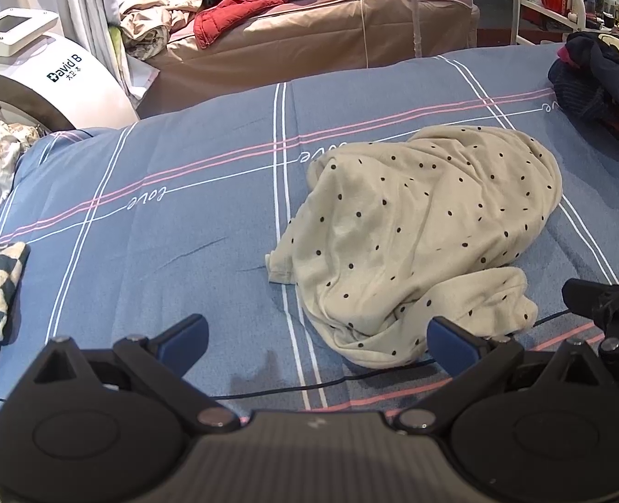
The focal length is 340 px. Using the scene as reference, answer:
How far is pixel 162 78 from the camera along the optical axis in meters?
1.072

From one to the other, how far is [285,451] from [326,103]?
49.7 cm

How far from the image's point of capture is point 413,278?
222mm

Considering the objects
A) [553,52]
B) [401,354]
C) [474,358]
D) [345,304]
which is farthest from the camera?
[553,52]

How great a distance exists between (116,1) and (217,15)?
0.388 meters

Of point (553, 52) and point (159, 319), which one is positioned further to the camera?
point (553, 52)

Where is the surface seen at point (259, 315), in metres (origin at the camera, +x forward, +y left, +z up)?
(0.309, 0.046, -0.059)

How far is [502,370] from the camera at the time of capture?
7.4cm

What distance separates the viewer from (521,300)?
0.218 m

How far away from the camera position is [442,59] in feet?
1.675

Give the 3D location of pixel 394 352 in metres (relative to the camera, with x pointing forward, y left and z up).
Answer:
(0.226, -0.059, -0.070)

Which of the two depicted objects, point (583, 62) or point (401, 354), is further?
point (583, 62)

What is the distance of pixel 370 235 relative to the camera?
277 mm

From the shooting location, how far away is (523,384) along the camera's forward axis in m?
0.079

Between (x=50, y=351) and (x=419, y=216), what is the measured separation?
0.268m

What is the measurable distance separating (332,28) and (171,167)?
0.854 meters

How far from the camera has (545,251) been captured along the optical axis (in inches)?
10.61

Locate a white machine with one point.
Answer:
[36, 72]

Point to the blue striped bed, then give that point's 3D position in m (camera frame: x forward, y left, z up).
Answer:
(174, 224), at (0.397, 0.167, 0.032)
